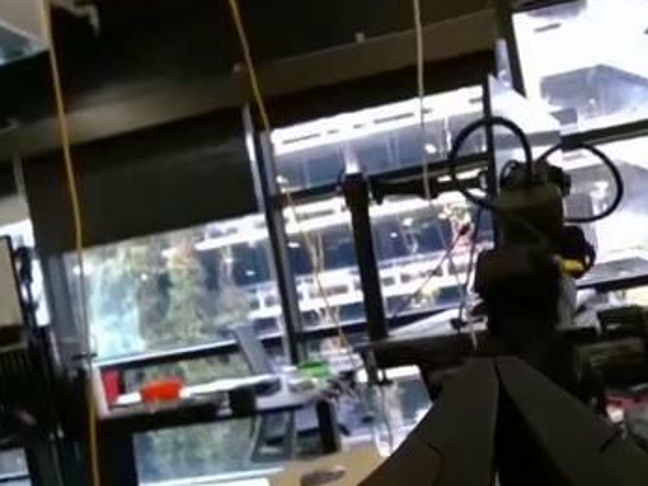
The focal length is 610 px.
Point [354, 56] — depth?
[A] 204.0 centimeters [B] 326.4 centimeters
[B]
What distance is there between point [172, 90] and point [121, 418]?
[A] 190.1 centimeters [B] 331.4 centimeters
[A]
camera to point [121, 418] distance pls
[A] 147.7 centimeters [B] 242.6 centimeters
[B]
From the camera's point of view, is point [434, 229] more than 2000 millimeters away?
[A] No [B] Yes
[B]
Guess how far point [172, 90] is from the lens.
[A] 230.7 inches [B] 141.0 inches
[B]
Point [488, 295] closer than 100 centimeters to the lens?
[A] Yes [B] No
[A]
